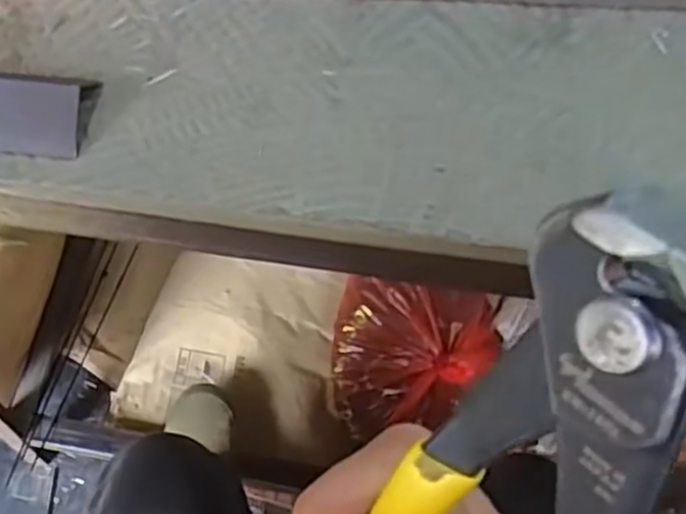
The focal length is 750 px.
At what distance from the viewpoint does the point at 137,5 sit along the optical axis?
0.418 m

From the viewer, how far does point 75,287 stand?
109.4 centimetres

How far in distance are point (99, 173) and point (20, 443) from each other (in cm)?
70.4

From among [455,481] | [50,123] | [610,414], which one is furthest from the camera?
[50,123]

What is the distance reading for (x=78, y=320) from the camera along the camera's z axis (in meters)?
1.073

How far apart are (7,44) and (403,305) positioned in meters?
0.728

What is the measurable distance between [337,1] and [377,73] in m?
0.059

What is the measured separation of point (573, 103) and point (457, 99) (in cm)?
5.6

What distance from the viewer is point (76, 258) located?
1.109 m

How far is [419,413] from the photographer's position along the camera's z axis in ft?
3.305

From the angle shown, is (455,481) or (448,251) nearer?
(455,481)

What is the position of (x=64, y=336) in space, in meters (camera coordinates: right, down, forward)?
(-0.407, 0.115, 1.050)

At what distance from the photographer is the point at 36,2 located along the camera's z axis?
1.355 ft

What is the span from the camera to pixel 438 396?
1.007 metres

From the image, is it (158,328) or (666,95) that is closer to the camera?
(666,95)

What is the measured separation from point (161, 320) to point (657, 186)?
806mm

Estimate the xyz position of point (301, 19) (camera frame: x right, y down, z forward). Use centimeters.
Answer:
(-2.4, -12.9, 41.9)

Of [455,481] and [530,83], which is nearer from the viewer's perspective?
[455,481]

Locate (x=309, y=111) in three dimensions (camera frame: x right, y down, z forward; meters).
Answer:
(-0.018, -0.073, 0.387)

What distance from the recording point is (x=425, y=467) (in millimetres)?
140

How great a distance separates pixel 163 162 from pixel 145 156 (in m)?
0.010

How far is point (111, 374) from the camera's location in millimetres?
1137

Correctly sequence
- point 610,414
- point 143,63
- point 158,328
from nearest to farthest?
1. point 610,414
2. point 143,63
3. point 158,328
